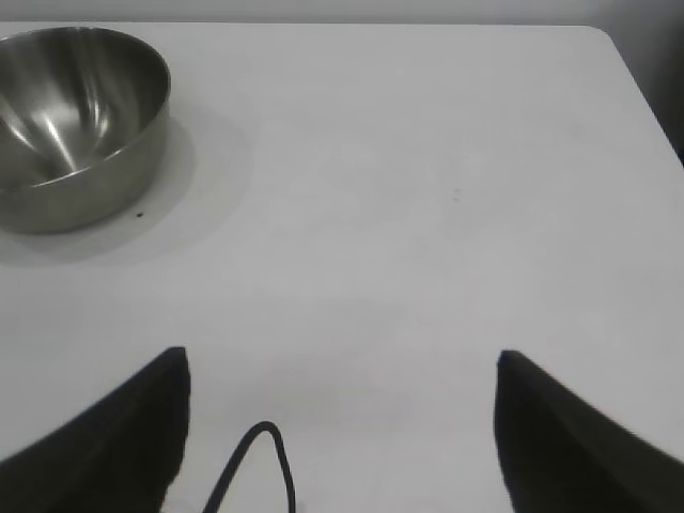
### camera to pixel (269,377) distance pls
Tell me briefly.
0.346 meters from the camera.

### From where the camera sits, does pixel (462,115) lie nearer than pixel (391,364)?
no

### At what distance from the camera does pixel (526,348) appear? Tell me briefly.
I'd estimate 0.361 meters.

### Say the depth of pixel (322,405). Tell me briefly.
0.334 meters from the camera.

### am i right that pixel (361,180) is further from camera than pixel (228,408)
yes

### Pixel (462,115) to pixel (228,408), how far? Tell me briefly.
That's roughly 0.348 meters.

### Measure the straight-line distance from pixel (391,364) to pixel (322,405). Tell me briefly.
Looks like 0.052 meters.

